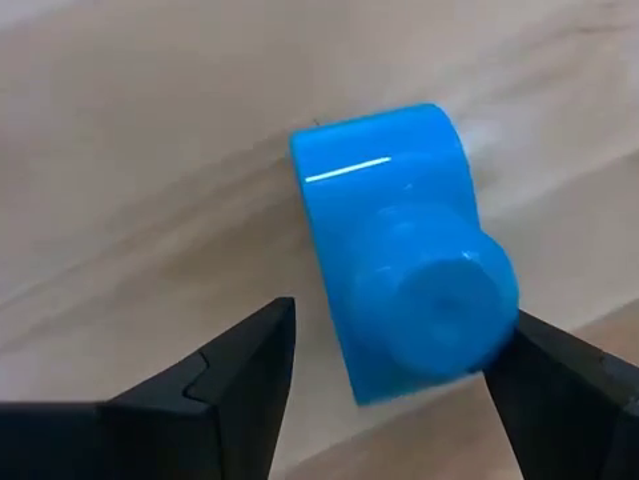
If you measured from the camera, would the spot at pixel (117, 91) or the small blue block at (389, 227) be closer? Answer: the small blue block at (389, 227)
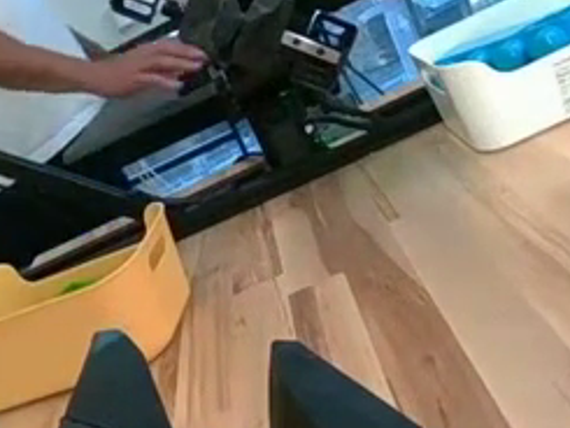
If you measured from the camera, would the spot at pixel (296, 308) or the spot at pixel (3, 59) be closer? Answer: the spot at pixel (296, 308)
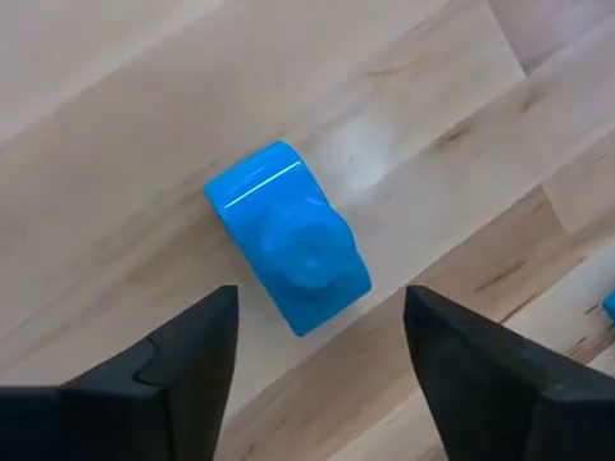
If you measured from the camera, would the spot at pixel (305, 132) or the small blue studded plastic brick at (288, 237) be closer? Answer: the small blue studded plastic brick at (288, 237)
